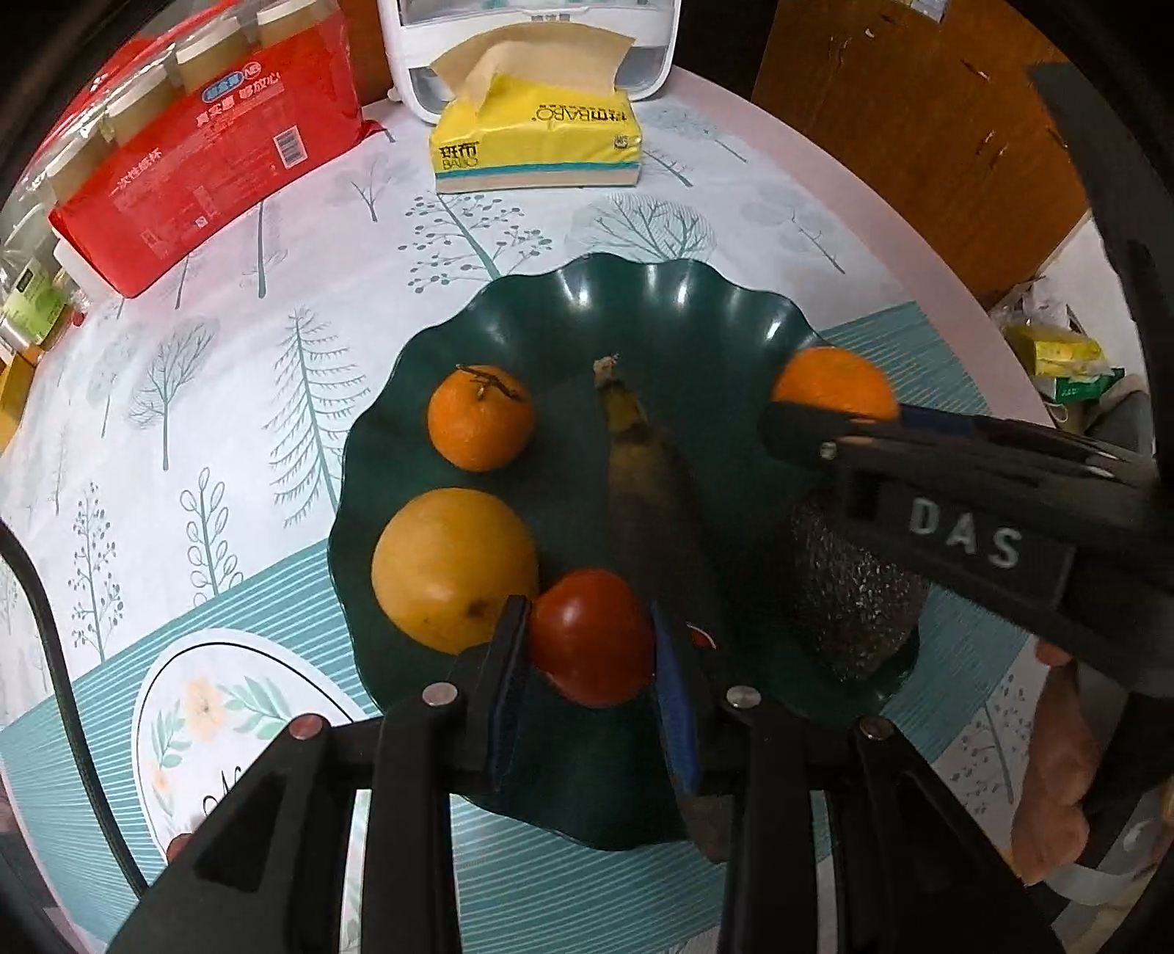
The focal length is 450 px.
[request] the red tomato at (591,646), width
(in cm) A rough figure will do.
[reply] about 3 centimeters
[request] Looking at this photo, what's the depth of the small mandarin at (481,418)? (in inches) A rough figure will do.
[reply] about 6 inches
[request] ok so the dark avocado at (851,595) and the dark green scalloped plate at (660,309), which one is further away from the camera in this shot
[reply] the dark green scalloped plate
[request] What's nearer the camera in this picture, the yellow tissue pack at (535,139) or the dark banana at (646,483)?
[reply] the dark banana
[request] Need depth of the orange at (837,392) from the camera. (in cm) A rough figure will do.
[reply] about 12 centimeters
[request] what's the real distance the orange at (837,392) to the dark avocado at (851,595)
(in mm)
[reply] about 62 millimeters
